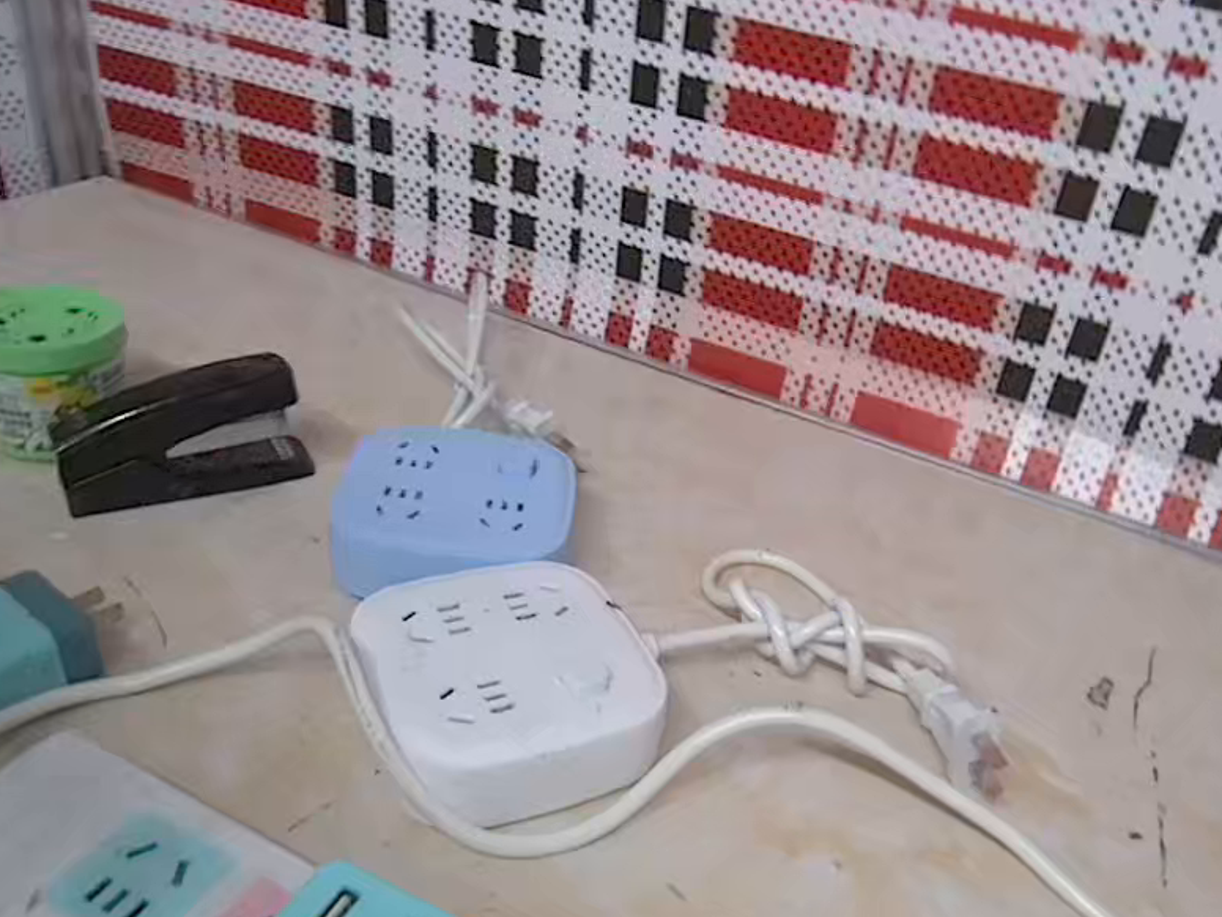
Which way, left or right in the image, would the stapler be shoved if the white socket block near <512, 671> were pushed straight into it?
Left
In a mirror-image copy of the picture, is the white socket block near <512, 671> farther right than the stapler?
No
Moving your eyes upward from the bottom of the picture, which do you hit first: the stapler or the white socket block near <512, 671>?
The white socket block
